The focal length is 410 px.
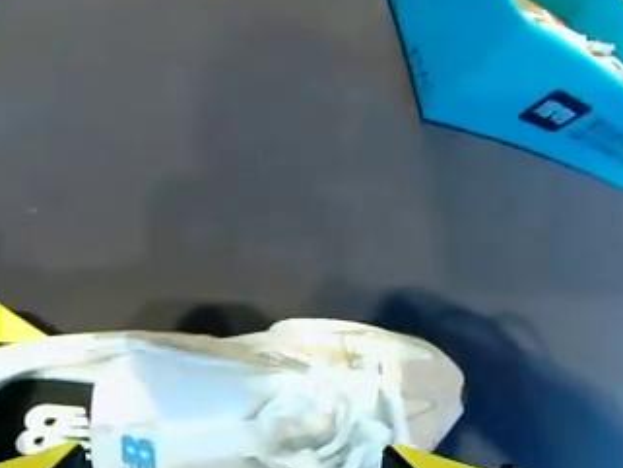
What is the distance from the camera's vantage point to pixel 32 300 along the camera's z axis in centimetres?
20.7

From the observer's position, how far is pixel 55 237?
223 millimetres

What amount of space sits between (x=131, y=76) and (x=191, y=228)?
0.428ft

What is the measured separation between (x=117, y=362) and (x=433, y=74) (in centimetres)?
31.3

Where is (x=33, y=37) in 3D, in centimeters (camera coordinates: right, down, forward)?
(-21.7, -17.8, 25.6)

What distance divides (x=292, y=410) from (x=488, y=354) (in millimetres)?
209

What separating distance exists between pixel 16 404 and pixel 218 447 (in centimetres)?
11.8

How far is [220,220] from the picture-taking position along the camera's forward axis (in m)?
0.259

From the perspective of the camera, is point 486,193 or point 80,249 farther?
point 486,193

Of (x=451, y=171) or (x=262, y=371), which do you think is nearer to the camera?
(x=262, y=371)

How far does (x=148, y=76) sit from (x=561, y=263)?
40.2 centimetres

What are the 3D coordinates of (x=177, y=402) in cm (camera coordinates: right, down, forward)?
(-4.9, 6.2, 13.6)

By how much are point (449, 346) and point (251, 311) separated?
0.497ft

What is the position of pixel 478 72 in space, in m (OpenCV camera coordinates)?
(0.126, -0.121, 0.270)

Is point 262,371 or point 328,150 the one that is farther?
point 328,150

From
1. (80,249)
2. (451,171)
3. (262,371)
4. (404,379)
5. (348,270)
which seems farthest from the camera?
(451,171)

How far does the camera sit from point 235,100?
0.289 meters

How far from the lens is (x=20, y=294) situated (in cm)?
20.6

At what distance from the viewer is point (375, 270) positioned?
0.283 metres

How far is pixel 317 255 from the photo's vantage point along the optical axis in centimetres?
27.3

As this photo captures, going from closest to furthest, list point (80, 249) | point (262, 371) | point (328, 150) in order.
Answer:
point (262, 371) < point (80, 249) < point (328, 150)

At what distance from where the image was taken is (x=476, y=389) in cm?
28.7

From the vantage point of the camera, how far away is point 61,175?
0.235 metres
